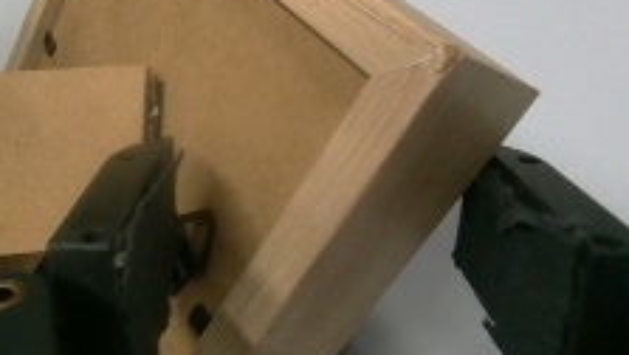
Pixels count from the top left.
Give a pixel on a small metal clip, and its distance along the optical axis in centimeters.
Answer: (193,235), 11 centimetres
I'm trying to figure out how much farther back the spot at pixel (40,204) is than the spot at pixel (131,311). Any idea? In centimeters, please. Roughly is fine. Just the number.
Answer: 5
Tell me the distance from the viewpoint to the wooden rail at (339,204). In centimeters, please. Roughly is fine. Just the number.
Answer: 9
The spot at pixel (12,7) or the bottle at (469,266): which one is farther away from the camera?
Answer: no bottle visible
From the camera, how far is the spot at pixel (275,122)? In centimeters, please. Roughly is fine. Just the number.
Answer: 10
